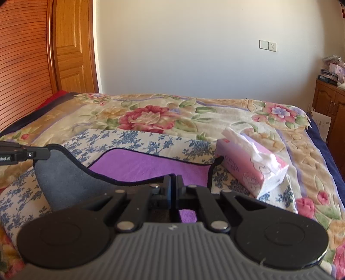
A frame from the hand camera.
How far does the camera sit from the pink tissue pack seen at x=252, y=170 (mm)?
264mm
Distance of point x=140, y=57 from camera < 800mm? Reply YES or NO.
NO
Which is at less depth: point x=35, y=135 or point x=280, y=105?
Point x=35, y=135
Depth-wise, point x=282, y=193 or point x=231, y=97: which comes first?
Point x=282, y=193
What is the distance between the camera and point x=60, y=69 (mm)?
1219mm
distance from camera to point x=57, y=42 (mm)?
1072mm
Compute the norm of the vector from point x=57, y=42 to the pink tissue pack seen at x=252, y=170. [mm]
1875mm
